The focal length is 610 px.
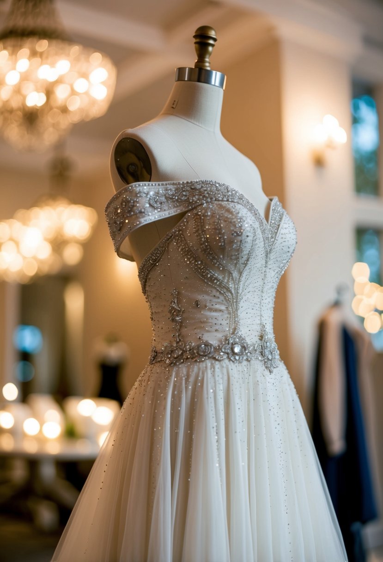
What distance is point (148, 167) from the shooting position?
1507 millimetres

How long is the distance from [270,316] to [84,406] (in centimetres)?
307

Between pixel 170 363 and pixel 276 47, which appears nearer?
pixel 170 363

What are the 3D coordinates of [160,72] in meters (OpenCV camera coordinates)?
(-0.25, -1.66, 4.88)

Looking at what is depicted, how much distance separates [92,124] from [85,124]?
0.09m

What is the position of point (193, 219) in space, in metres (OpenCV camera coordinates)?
(0.00, -0.15, 1.46)

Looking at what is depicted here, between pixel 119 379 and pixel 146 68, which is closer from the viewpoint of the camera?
pixel 146 68

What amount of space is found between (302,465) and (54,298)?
802cm

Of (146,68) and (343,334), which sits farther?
(146,68)

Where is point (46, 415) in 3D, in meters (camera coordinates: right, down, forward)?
(-1.09, 1.01, 4.61)

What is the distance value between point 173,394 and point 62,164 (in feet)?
12.3

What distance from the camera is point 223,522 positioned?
1293 millimetres

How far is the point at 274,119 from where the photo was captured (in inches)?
151

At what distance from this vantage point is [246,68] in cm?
404

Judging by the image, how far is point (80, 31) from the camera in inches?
165

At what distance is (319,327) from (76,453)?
6.02ft

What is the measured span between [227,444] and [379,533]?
3259 millimetres

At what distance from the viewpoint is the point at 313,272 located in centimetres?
387

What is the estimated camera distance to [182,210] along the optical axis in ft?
4.83

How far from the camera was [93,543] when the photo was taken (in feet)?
4.49

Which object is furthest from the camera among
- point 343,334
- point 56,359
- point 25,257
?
point 56,359

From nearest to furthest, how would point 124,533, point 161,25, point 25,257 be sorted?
point 124,533 < point 161,25 < point 25,257

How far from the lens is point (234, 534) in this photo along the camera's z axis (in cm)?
130
